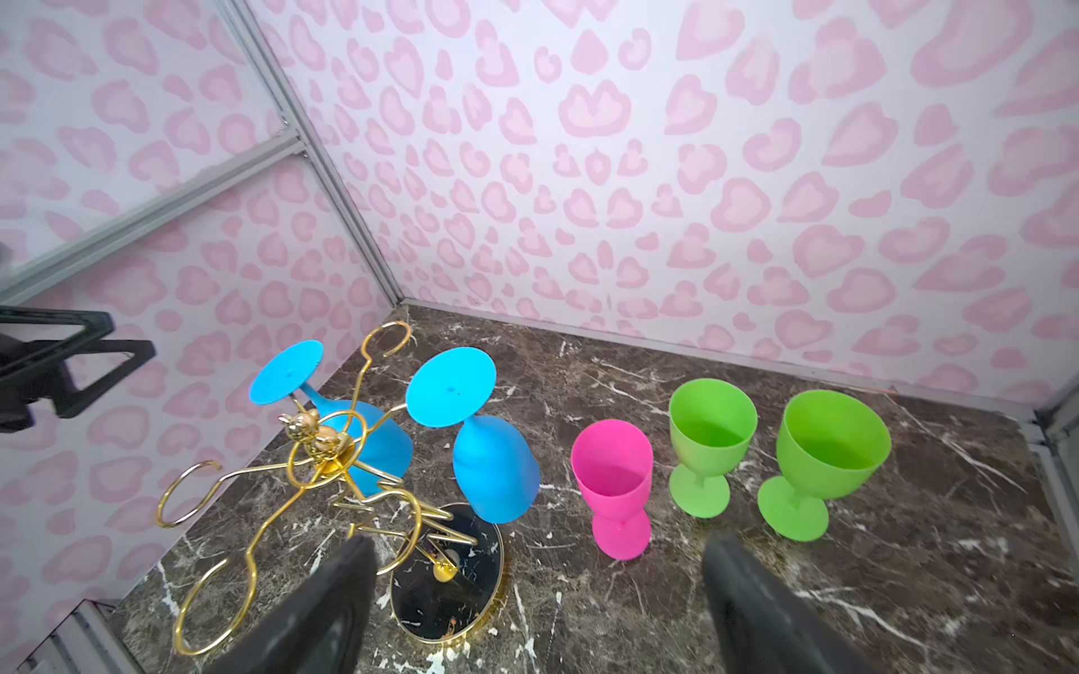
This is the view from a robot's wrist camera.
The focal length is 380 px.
Query: Which of the green cup near (713,413) or the thin blue disc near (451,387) could be slid left, as the camera sees it, without getting any closer to the other?
Result: The thin blue disc
Query: Seen from the camera, does reaching the thin blue disc from its right put the hand between the green cup near (713,413) and the thin blue disc?
Result: Yes
